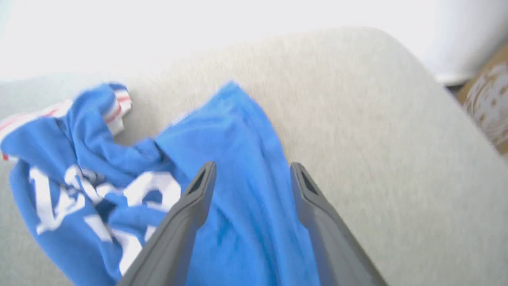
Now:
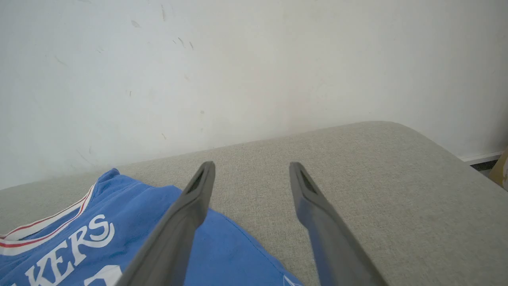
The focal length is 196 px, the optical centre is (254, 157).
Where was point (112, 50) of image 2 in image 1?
out of view
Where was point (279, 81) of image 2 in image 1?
out of view
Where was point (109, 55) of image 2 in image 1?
out of view
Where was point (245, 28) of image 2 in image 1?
out of view
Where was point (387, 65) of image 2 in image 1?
out of view
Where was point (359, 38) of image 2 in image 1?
out of view
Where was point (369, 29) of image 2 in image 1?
out of view
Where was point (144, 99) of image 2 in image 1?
out of view
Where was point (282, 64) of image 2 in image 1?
out of view
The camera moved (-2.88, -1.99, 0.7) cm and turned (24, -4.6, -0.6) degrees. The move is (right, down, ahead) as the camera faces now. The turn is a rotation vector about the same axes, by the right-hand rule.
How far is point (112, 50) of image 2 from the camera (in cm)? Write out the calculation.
In image 1: out of view, so can't triangulate
Depth ≈ 41.0 cm
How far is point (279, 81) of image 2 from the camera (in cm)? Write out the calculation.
In image 1: out of view, so can't triangulate
Depth ≈ 45.4 cm
